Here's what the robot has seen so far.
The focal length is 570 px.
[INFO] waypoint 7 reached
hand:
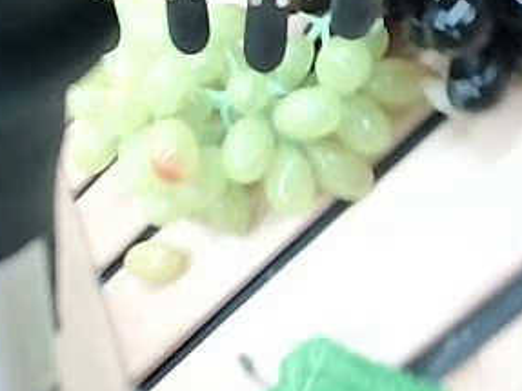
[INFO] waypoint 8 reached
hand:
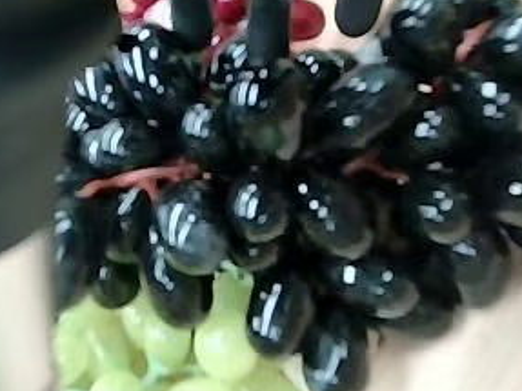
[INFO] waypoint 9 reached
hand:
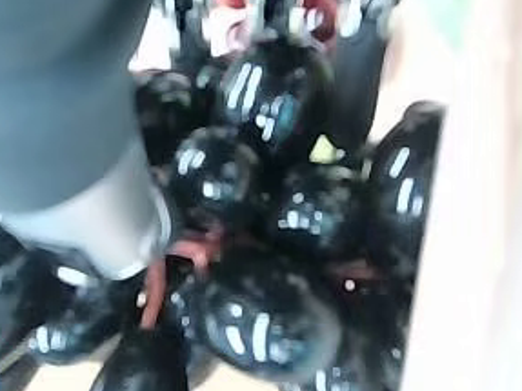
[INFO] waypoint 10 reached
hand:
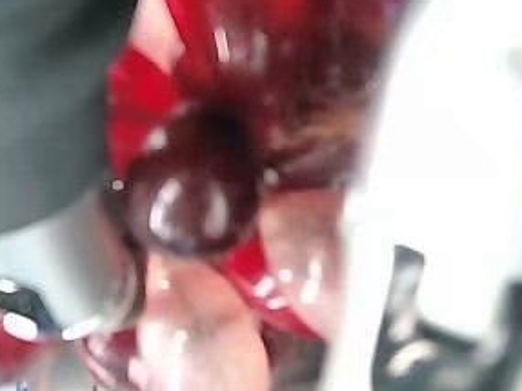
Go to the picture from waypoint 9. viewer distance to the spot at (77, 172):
72 mm
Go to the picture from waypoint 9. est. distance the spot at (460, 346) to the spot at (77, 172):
66 mm
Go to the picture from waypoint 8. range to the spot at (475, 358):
184 mm
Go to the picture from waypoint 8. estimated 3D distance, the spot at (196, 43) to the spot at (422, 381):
126 mm
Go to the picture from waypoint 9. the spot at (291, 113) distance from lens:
133 mm
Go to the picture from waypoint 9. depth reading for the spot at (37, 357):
115 mm
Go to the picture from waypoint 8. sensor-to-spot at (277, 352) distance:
162 mm
